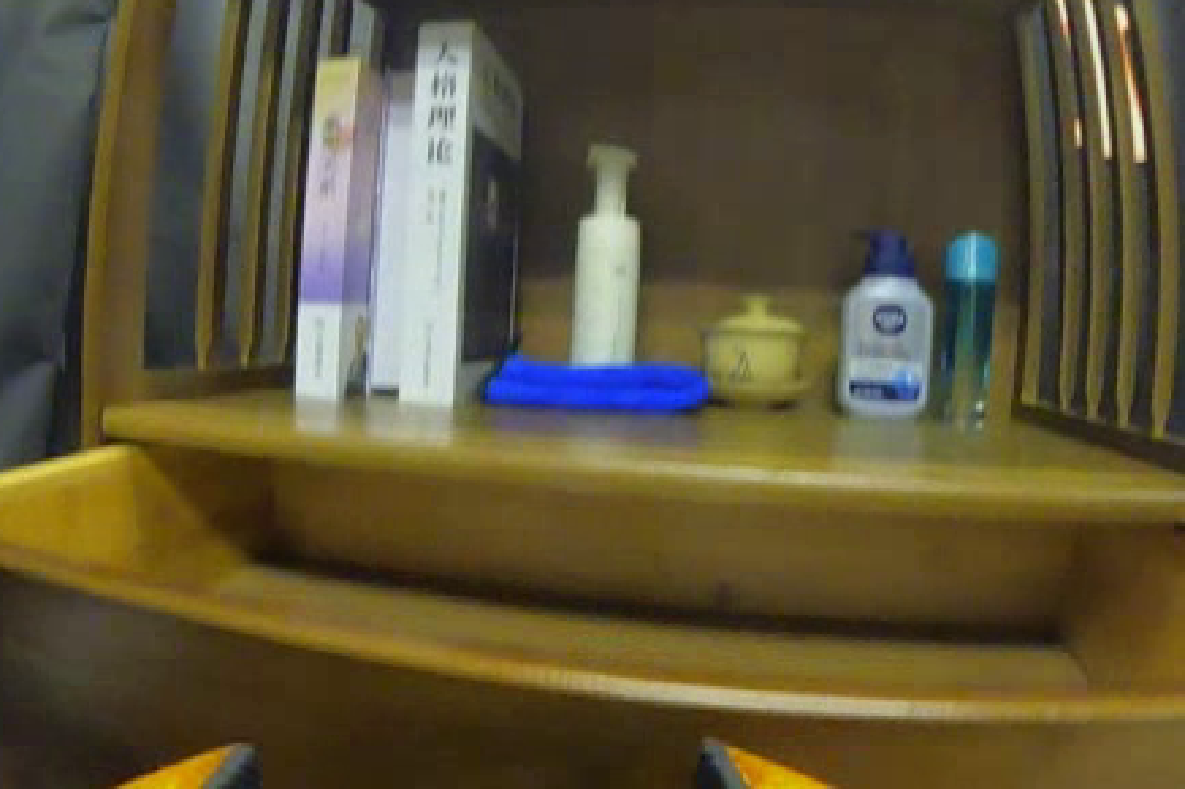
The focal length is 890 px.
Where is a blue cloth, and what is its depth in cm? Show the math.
Location: (546, 386)
Endpoints: (490, 380), (709, 391)
Size in the image = √((709 − 490)² + (391 − 380)²) = 219 px
Physical size ≈ 13.5 cm
Distance from the camera = focal length × physical size ÷ size in the image = 890 × 13.5 ÷ 219 = 54.9 cm
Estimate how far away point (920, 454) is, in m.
0.396
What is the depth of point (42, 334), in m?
0.899
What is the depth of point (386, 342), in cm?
57.2
